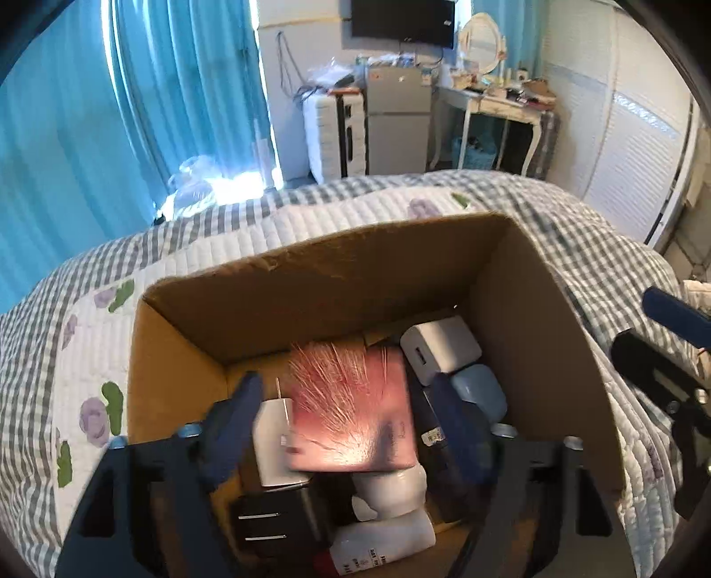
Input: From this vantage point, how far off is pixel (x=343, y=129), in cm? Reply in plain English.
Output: Pixel (x=343, y=129) is at a depth of 126.3 centimeters.
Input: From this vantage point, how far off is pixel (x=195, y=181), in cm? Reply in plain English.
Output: Pixel (x=195, y=181) is at a depth of 113.1 centimeters.
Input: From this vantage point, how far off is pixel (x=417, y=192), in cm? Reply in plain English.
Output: Pixel (x=417, y=192) is at a depth of 30.5 centimeters.
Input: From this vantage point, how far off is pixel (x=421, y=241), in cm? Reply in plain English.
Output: Pixel (x=421, y=241) is at a depth of 14.5 centimeters.
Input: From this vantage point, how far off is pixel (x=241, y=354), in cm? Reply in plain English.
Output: Pixel (x=241, y=354) is at a depth of 19.3 centimeters.
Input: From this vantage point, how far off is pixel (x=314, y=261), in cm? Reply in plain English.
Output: Pixel (x=314, y=261) is at a depth of 13.7 centimeters.
